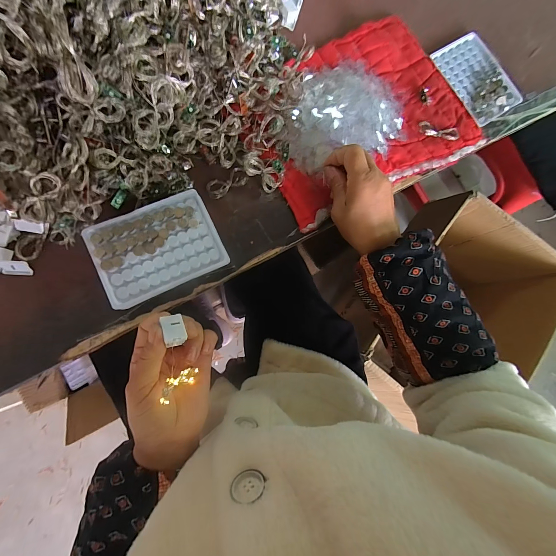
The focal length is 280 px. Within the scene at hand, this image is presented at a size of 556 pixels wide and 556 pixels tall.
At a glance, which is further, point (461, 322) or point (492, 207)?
point (492, 207)

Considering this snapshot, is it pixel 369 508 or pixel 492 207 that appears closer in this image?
pixel 369 508

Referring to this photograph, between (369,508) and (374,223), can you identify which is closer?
(369,508)

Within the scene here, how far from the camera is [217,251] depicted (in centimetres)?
31.7

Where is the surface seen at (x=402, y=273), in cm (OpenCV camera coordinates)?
(13.1, -0.4, 29.0)

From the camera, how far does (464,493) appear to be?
0.164 metres

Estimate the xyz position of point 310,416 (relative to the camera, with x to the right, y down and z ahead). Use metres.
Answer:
(0.042, 0.179, 0.356)

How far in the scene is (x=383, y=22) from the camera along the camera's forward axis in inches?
15.79

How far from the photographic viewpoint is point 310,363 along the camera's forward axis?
0.418 metres

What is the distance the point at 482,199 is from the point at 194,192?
2.179ft

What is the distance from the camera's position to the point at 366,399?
39.0cm

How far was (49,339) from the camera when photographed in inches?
11.90

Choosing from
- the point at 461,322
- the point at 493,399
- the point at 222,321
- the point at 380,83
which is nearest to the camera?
the point at 493,399

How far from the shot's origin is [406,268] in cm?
28.8

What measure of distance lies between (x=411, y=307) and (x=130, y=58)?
362mm

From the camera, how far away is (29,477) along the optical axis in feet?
2.900

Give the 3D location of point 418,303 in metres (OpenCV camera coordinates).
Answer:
(0.148, 0.027, 0.291)

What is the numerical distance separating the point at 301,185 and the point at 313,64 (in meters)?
0.179

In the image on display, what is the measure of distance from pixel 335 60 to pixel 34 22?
338mm

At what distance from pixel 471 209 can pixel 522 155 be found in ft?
0.623

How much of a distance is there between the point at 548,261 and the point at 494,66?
1.543ft

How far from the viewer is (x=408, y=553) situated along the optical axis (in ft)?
0.452

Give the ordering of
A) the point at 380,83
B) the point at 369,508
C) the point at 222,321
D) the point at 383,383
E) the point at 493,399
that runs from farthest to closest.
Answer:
the point at 222,321 > the point at 383,383 > the point at 380,83 > the point at 493,399 > the point at 369,508
